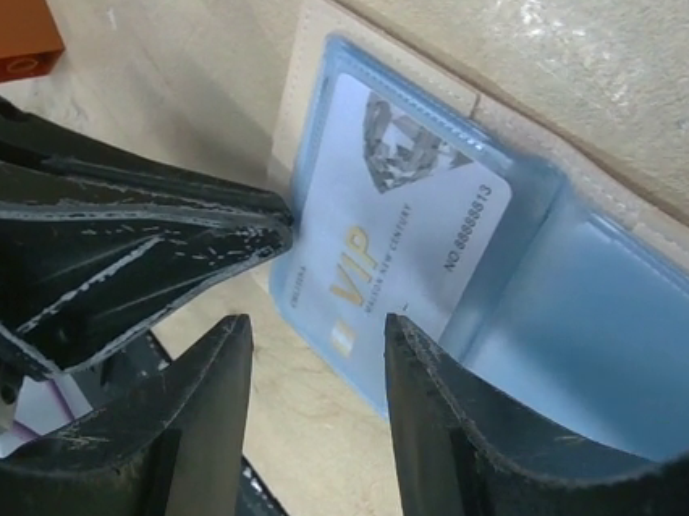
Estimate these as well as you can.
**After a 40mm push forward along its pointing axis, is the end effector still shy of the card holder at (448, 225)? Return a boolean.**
false

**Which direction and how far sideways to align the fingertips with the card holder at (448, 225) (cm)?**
3.1cm to the right

